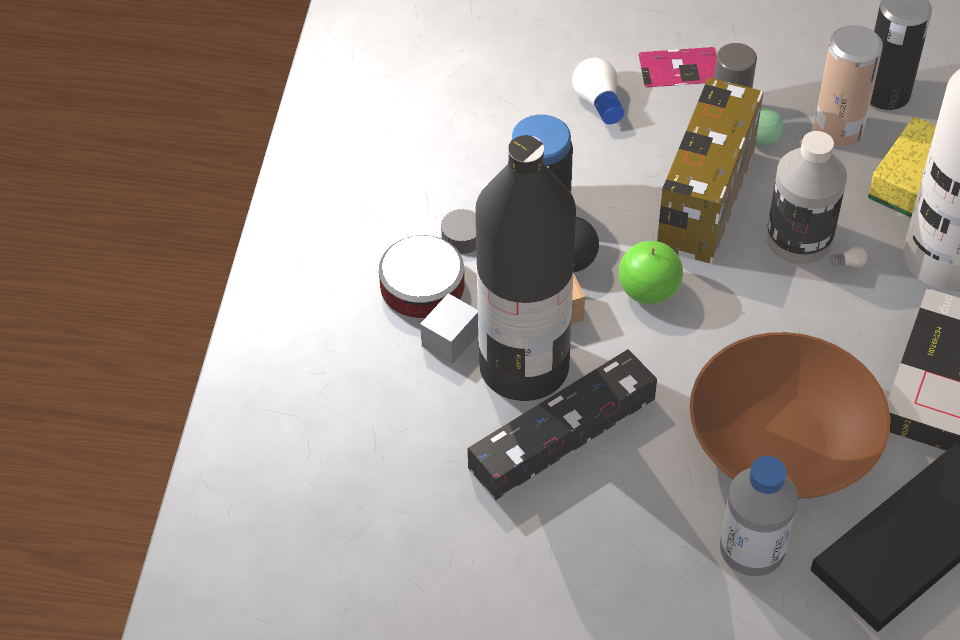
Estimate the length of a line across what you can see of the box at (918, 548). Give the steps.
Physical span: about 8.4 cm
Edge pixels: (882, 504), (941, 577)
Span in the image = sqrt((941 - 882)^2 + (577 - 504)^2) = 94 px
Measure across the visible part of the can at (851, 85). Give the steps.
Physical span: about 5.2 cm
Edge pixels: (822, 80), (872, 90)
Span in the image = sqrt((872 - 822)^2 + (90 - 80)^2) = 51 px
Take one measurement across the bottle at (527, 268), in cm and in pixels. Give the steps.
Physical span: about 8.5 cm
Edge pixels: (477, 268), (573, 268)
Span in the image = 573 - 477 = 96 px
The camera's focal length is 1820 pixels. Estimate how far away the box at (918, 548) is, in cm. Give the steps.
Depth = focal length * physical span / span in the image = 1820 * 8.4 / 94 = 162.6 cm
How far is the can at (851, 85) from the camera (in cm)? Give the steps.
Depth = focal length * physical span / span in the image = 1820 * 5.2 / 51 = 185.6 cm
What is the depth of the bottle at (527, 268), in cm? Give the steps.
Depth = focal length * physical span / span in the image = 1820 * 8.5 / 96 = 161.1 cm
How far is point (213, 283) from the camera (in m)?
3.031
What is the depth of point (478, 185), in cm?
191.9
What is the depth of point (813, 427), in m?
1.725
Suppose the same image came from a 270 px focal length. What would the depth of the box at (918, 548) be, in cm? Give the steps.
Depth = focal length * physical span / span in the image = 270 * 8.4 / 94 = 24.1 cm
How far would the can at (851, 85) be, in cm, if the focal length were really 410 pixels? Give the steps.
Depth = focal length * physical span / span in the image = 410 * 5.2 / 51 = 41.8 cm
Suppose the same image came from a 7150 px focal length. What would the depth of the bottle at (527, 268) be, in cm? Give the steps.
Depth = focal length * physical span / span in the image = 7150 * 8.5 / 96 = 633.1 cm
